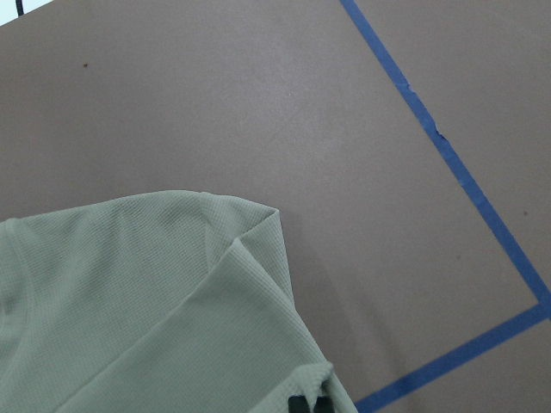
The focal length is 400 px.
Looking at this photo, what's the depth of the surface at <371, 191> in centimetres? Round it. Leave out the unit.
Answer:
28
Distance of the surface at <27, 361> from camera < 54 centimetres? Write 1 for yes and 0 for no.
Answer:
1
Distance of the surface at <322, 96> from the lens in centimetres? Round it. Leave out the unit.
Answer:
31
